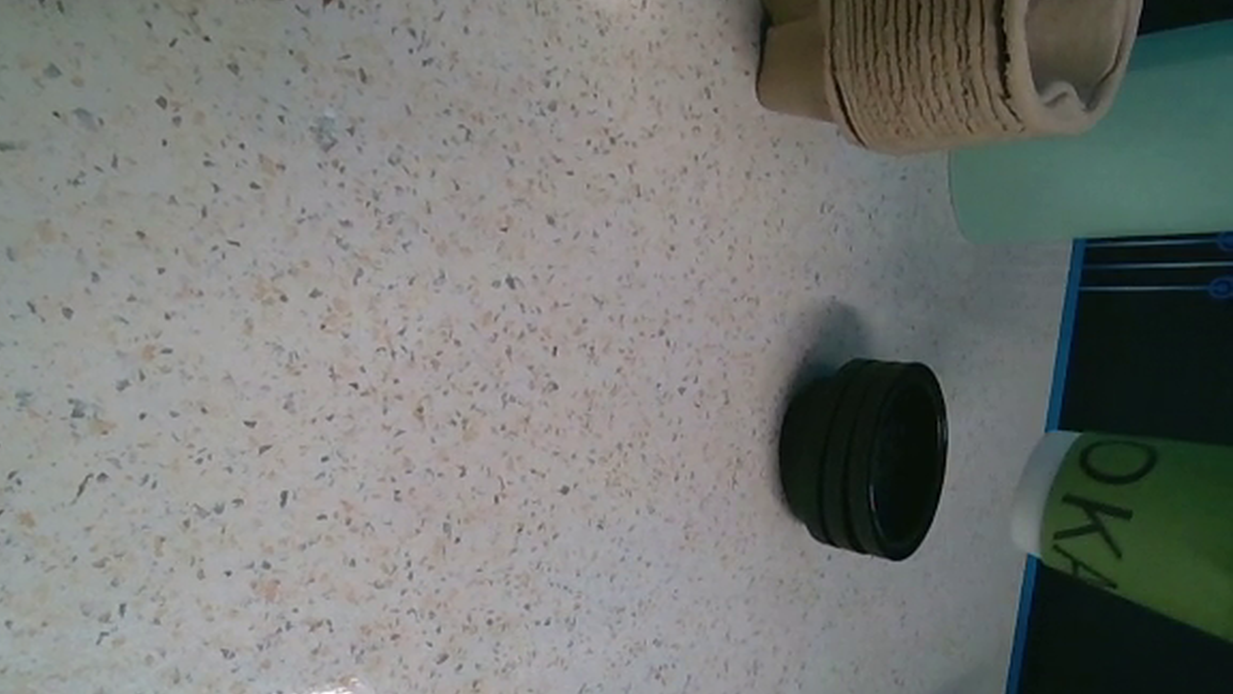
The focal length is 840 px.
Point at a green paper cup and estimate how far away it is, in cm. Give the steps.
Location: (1120, 513)
Opposite edges: (1120, 594), (1136, 438)
Size in the image = sqrt((1136 - 1120)^2 + (594 - 438)^2) = 157 px
Real size ≈ 6.8 cm
Distance from the camera = focal length * real size / size in the image = 840 * 6.8 / 157 = 36.4 cm
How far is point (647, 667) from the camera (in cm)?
33.6
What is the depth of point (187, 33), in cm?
18.6
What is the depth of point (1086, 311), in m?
0.70
